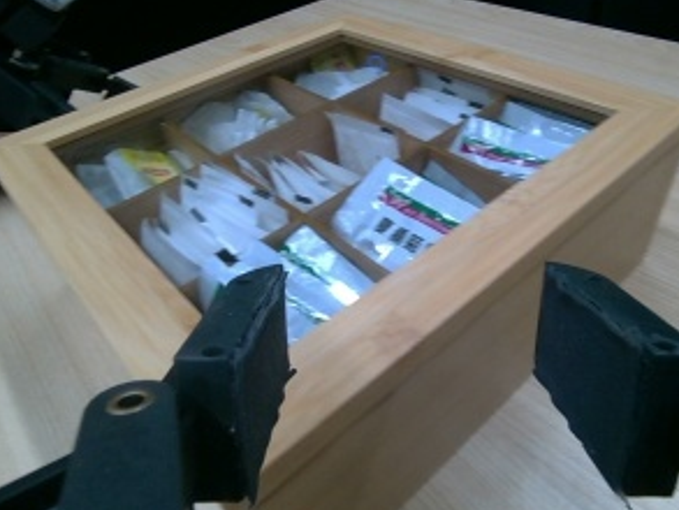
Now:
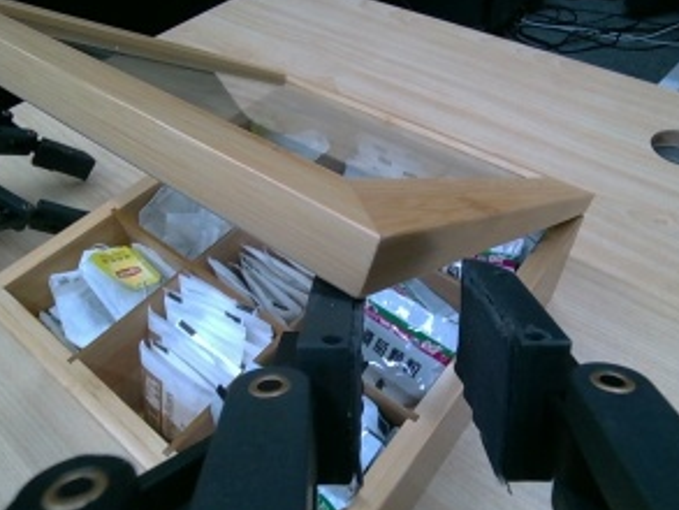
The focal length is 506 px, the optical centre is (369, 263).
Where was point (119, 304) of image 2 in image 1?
[135, 191]
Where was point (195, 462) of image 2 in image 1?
on the gripper
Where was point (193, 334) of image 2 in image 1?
[202, 221]
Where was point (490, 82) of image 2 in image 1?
[582, 62]
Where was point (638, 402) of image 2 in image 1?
on the gripper
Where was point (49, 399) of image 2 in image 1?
[64, 310]
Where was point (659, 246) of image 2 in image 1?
out of view
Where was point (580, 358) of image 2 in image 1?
[678, 327]
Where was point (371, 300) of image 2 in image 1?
[409, 196]
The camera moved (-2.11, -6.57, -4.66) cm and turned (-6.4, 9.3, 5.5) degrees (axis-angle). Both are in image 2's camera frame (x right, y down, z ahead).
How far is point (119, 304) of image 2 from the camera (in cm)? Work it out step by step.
Match in image 1: (135, 191)
Lens distortion: small
With the camera's turn undone = (135, 191) rotated by (6.4, -9.3, -5.5) degrees = (10, 152)
Parallax in y = 152 − 304 = -152 px
Pixels from centre = 152 − 263 = -111 px
Depth = (focal length × move down − pixels from centre × move ahead) / parallax = (506 × (-6.57) − (-111) × (-4.66)) / (-152) = (-3324.42 − 517.26) / (-152) = -3841.68 / (-152) = 25.3 cm
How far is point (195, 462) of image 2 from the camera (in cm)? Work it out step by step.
Match in image 1: it moves with the camera, so can't triangulate
Depth by eye ≈ 6.5 cm
